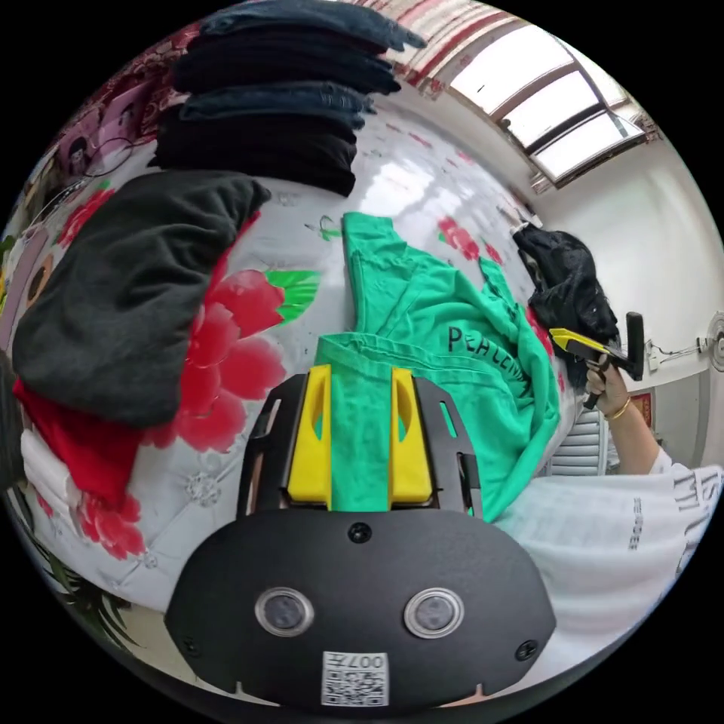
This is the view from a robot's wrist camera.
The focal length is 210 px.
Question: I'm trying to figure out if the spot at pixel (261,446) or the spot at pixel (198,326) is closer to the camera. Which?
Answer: the spot at pixel (261,446)

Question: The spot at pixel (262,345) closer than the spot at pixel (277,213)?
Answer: yep

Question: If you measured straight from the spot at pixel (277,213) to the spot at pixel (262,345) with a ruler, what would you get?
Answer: 177 mm

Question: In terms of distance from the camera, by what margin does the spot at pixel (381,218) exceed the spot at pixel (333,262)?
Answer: 55 mm

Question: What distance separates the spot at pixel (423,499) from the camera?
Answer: 61 mm

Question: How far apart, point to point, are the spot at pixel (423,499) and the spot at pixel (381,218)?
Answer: 355 mm

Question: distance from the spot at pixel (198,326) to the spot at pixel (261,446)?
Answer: 148 mm

